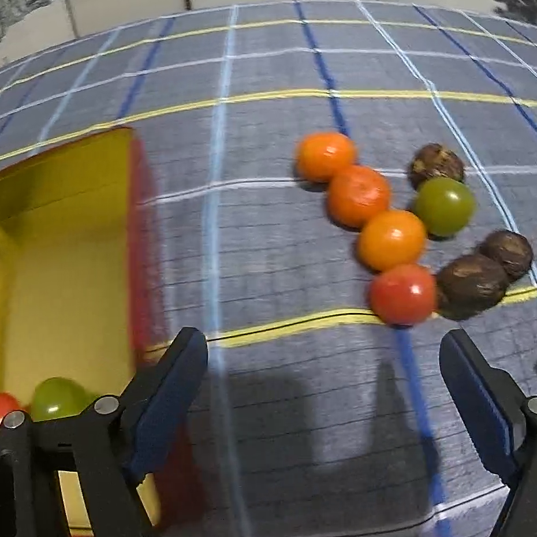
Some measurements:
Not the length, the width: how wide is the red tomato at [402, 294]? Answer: About 3.5 cm.
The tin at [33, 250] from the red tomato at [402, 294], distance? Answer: About 25.6 cm.
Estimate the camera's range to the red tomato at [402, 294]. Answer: About 16.7 cm.
